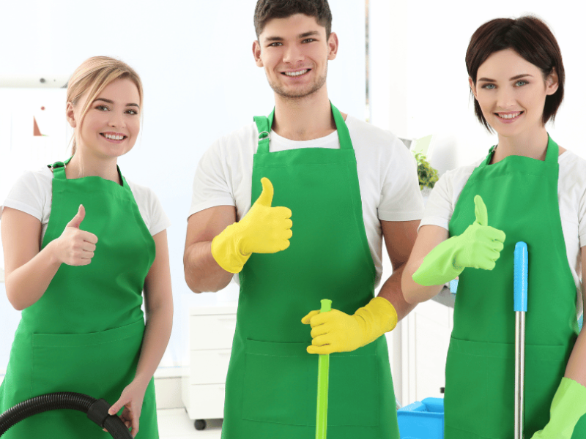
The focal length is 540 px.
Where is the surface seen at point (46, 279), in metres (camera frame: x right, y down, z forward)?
(-0.59, 0.14, 1.30)

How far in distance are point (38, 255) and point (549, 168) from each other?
1.17 m

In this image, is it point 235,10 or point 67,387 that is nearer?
point 67,387

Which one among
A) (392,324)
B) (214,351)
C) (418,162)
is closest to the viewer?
(392,324)

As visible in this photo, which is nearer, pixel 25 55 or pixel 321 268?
pixel 321 268

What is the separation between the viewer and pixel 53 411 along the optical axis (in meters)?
1.35

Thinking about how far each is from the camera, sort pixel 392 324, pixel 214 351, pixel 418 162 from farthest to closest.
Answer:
pixel 214 351, pixel 418 162, pixel 392 324

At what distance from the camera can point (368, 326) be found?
1.23 metres

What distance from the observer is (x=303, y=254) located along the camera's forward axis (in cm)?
132

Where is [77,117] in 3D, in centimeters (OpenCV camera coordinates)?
(-60, -28, 151)

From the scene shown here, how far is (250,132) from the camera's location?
4.73ft

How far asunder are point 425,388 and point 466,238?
2291 millimetres

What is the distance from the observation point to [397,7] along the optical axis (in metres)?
3.83

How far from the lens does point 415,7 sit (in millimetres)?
3572

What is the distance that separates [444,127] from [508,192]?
6.49ft

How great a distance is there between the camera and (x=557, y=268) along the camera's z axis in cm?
111

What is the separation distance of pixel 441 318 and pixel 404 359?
0.73m

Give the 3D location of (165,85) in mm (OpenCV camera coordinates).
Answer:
(-930, -978, 3955)

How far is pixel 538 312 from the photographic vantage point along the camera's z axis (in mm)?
1111

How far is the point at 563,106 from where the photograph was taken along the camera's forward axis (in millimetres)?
2062

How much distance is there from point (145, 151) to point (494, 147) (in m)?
3.06

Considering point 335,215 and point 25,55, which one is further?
point 25,55

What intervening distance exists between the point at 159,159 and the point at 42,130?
2.91 feet
